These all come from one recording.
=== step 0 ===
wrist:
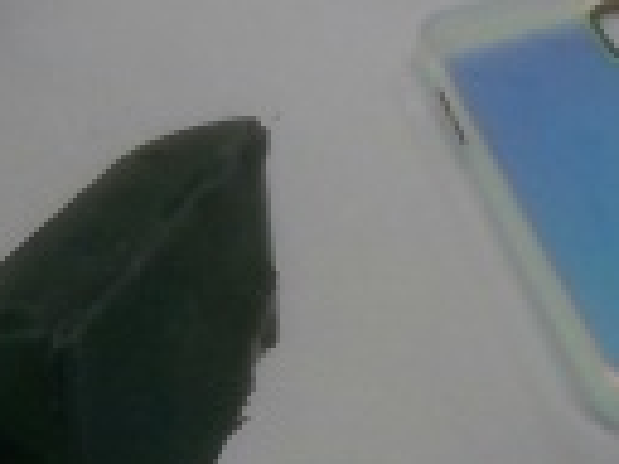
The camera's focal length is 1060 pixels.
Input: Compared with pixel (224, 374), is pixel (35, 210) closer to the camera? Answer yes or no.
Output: No
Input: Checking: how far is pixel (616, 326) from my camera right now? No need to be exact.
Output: Approximately 9 inches
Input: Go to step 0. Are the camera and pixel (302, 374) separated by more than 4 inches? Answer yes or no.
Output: Yes
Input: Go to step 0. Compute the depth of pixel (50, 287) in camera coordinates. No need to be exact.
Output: Approximately 3 inches
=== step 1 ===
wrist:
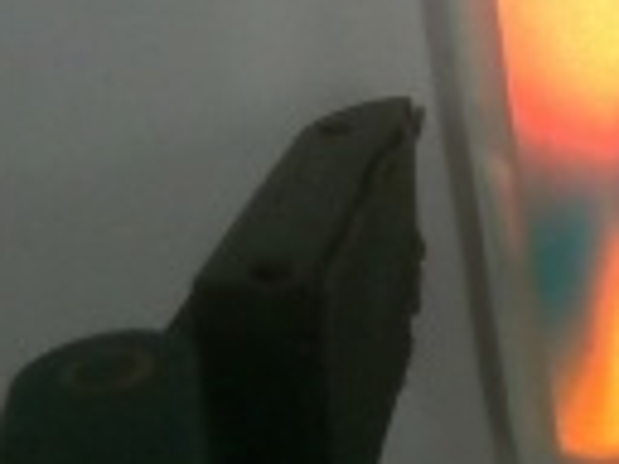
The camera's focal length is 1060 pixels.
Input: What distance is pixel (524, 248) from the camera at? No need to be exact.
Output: Approximately 4 inches
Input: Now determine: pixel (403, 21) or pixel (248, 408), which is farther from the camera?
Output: Pixel (403, 21)
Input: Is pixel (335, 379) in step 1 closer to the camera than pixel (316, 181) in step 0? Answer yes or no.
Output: Yes
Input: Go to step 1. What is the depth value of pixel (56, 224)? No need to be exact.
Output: Approximately 4 inches
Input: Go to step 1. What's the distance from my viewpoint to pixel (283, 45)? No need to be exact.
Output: Approximately 4 inches
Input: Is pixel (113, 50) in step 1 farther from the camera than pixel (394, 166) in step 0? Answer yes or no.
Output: No
